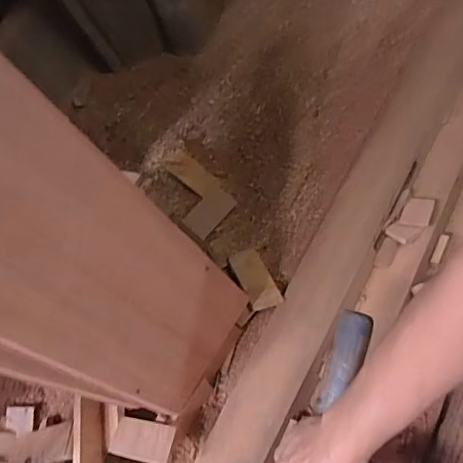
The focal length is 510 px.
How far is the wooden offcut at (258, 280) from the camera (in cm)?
78.0
